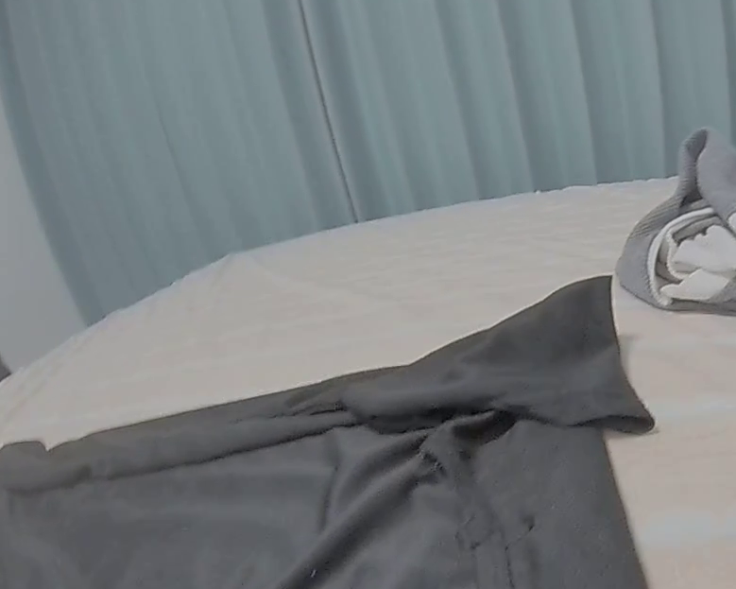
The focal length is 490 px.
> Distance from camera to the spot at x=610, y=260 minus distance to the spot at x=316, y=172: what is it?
-1.29 metres
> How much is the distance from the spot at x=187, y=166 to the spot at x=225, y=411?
1.77 metres
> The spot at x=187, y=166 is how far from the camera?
1.93 metres
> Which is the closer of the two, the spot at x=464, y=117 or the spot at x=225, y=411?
The spot at x=225, y=411
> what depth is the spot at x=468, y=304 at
0.43 metres
